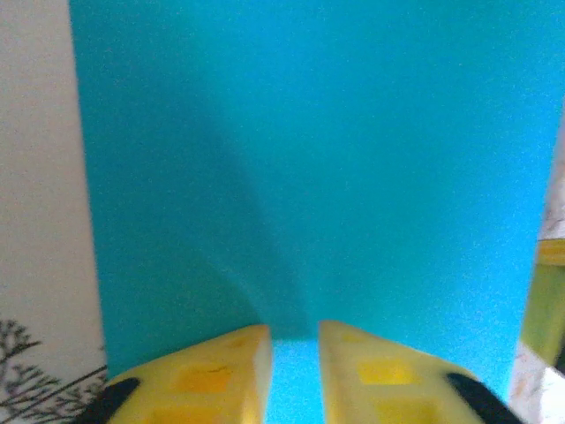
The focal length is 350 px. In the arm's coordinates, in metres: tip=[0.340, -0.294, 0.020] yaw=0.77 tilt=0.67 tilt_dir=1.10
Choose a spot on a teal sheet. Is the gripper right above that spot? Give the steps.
Teal sheet: at (303, 162)
Spot straight below the gripper: (292, 338)
Offset right in the image: about 0.003 m
Offset up in the image: about 0.047 m
Image right, in the arm's axes = (cos(yaw), sin(yaw)) = (cos(0.77), sin(0.77)) = (0.718, 0.696)
Image up, in the arm's axes = (-sin(yaw), cos(yaw)) = (-0.696, 0.718)
Move = offset right * image right + offset up * image up = 0.003 * (0.718, 0.696) + 0.047 * (-0.696, 0.718) = (-0.031, 0.036) m
Goal = tip + move = (0.340, -0.294) + (-0.031, 0.036) = (0.309, -0.258) m
Length of the move = sqrt((-0.031)^2 + 0.036^2) = 0.048 m
Lined up (within 0.02 m)? 0.048 >= 0.02, so no
